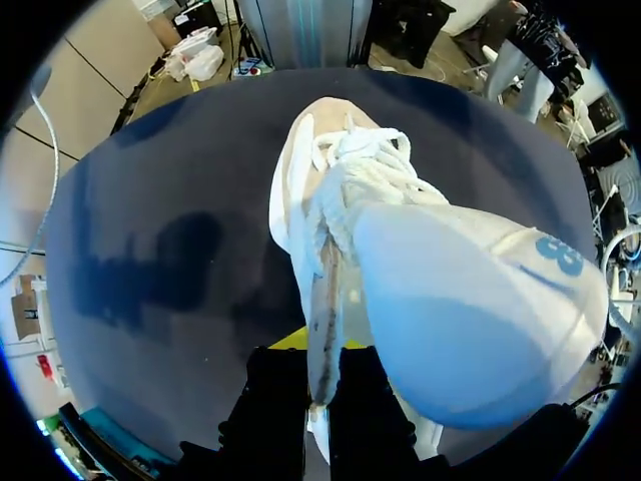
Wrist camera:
Tell me the distance from the camera to the spot at pixel (286,127). -> 20.2 centimetres
How far off is the spot at pixel (372,92) from whoever took this picture? -> 20.6 centimetres
Work out how far the spot at pixel (247,336) is from the camera's viewpoint. -> 18.2 centimetres
How far does the camera sit from the spot at pixel (199,167)? -> 20.1 centimetres
Find out if the spot at pixel (222,105) is farther than 8.7 centimetres from the camera
(yes/no) -> yes
Depth of the spot at pixel (315,68) from the viewer? -> 21.3 centimetres
How far is the spot at pixel (154,317) from where the picture was taken? -> 18.7 centimetres
How far does the spot at pixel (154,317) sit from the spot at pixel (315,68)? -> 37.9 centimetres
